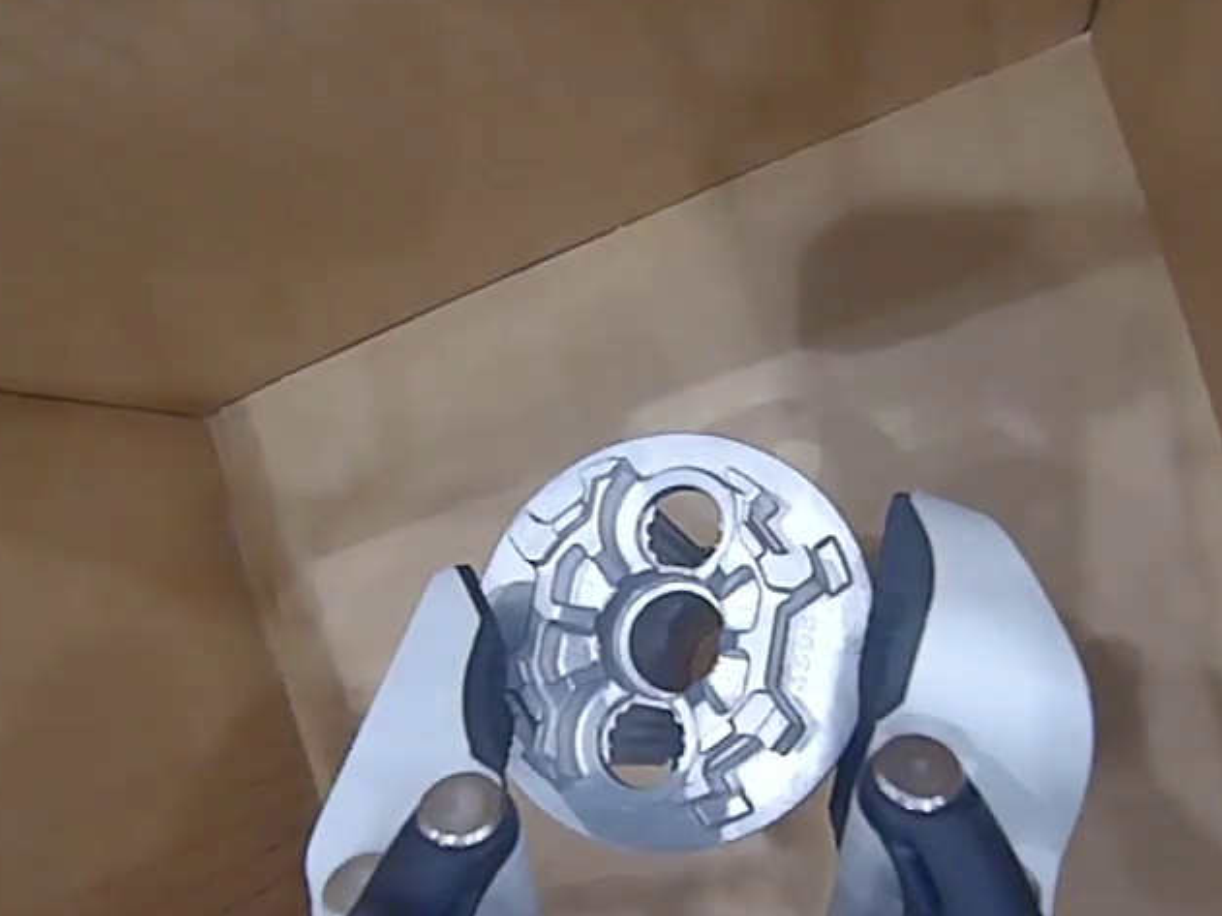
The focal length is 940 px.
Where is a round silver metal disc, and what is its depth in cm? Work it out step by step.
Pixel: (680, 591)
Edges: (654, 437), (716, 845)
Size in pixels = √((716 - 654)² + (845 - 437)²) = 413 px
Actual size ≈ 5.2 cm
Distance = focal length · actual size / size in pixels = 940 · 5.2 / 413 = 11.8 cm
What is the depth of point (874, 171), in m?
0.189
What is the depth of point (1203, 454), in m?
0.177
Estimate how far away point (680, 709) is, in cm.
11.8
